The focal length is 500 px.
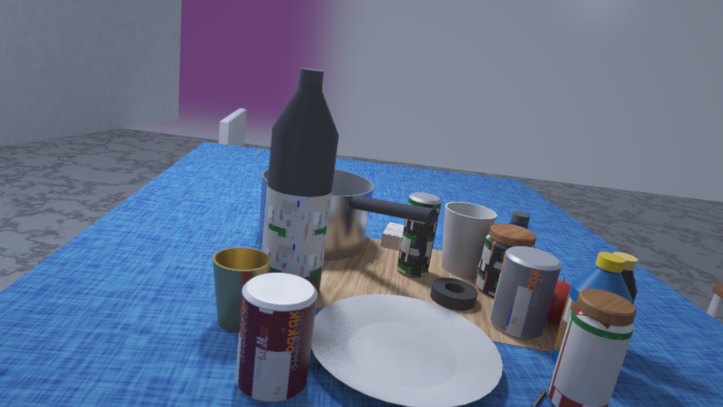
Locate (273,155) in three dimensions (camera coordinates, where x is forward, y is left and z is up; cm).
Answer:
(63.7, 11.3, 6.2)

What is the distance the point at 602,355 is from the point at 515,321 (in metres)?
0.171

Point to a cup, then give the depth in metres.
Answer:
(235, 280), 0.570 metres

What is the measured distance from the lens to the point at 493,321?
27.35 inches

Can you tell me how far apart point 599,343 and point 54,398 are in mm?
527

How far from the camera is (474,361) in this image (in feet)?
1.934

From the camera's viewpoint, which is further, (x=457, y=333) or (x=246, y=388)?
(x=457, y=333)

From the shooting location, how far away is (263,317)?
0.461 metres

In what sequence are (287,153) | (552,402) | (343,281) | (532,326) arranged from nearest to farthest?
1. (552,402)
2. (287,153)
3. (532,326)
4. (343,281)

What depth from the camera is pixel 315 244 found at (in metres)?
0.667

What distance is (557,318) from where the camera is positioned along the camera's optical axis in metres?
0.702

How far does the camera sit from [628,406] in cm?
56.6

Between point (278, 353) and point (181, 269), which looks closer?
point (278, 353)

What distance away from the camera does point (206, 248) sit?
0.819 m

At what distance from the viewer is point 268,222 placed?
26.10 inches

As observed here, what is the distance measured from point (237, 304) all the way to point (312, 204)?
0.155 meters

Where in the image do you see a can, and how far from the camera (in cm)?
[524,292], 65.3 cm

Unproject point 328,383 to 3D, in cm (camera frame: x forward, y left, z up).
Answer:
(53.3, 3.6, -19.3)

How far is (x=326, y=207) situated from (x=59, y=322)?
34.2 cm
